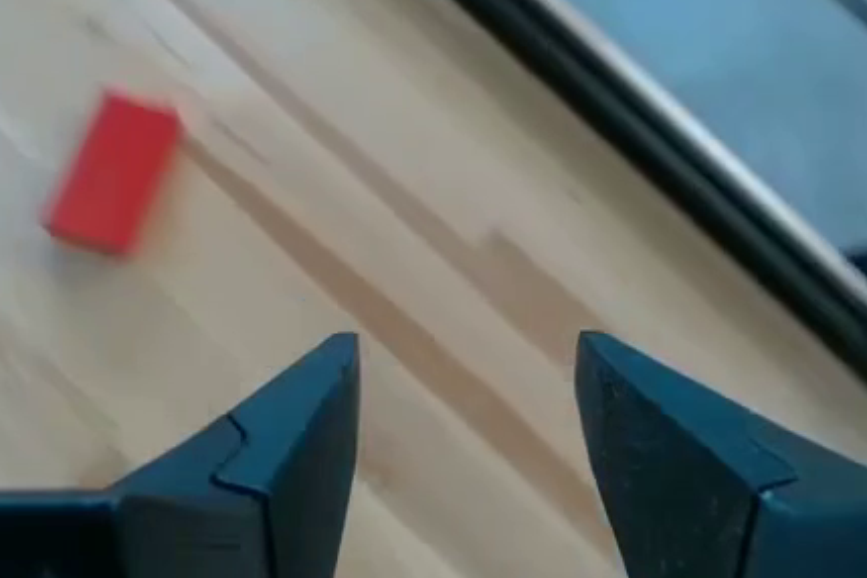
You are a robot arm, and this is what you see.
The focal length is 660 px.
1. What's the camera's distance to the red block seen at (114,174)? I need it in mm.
Around 251 millimetres.
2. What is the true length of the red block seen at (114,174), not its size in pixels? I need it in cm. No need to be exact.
Around 6 centimetres.
